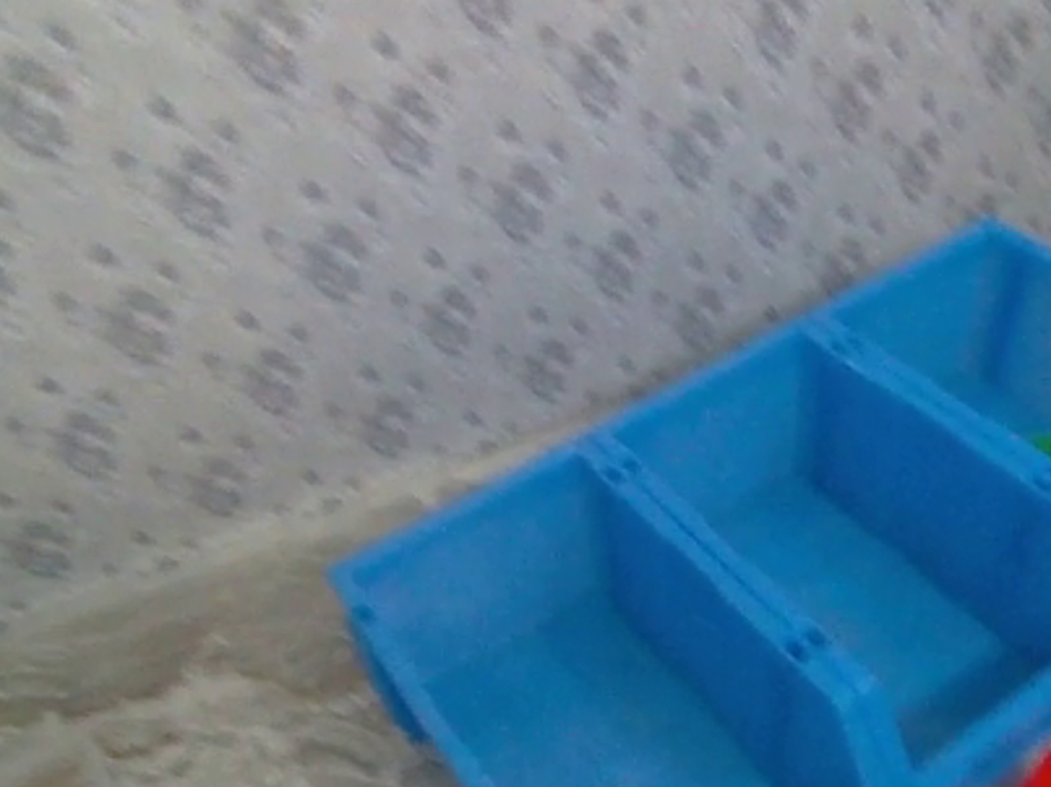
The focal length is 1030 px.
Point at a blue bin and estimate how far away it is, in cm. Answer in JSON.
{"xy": [786, 611], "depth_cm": 44.7}
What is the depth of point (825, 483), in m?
0.63
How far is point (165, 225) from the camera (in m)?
0.55
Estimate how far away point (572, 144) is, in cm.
60.4
